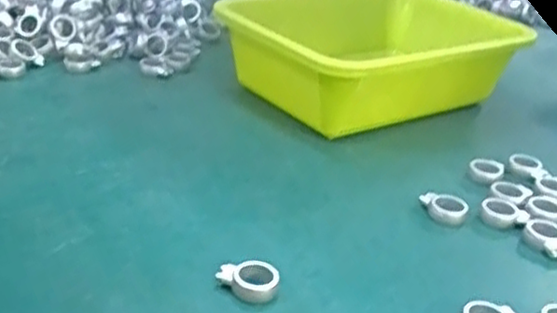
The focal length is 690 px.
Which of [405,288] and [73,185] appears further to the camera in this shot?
[73,185]

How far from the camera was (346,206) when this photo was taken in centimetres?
48.1

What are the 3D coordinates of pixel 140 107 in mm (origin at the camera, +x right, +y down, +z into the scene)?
(-121, -42, 596)

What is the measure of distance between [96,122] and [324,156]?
7.41 inches

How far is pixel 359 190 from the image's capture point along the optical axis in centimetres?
50.4

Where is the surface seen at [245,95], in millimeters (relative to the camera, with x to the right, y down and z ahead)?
(-31, -57, 643)

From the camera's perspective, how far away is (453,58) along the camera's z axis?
0.58 m

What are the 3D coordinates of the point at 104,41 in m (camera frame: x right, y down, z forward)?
(-0.177, -0.116, 0.690)

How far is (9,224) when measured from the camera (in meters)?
0.41

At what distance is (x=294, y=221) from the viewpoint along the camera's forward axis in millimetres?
455

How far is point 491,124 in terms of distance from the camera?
2.096ft

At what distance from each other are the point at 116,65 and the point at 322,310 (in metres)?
0.39

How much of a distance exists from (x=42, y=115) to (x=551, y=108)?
484 mm

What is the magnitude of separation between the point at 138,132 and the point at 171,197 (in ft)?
0.36

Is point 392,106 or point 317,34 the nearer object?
point 392,106

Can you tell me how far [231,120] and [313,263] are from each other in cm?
21.1

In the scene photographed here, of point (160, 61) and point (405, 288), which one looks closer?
point (405, 288)

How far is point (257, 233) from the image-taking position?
0.43 metres

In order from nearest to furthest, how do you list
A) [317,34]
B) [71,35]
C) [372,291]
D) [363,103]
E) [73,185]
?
1. [372,291]
2. [73,185]
3. [363,103]
4. [71,35]
5. [317,34]

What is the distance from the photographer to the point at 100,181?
1.556 ft

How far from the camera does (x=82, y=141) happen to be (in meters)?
0.53

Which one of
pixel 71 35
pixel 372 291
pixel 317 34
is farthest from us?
pixel 317 34

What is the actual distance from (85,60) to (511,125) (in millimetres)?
406
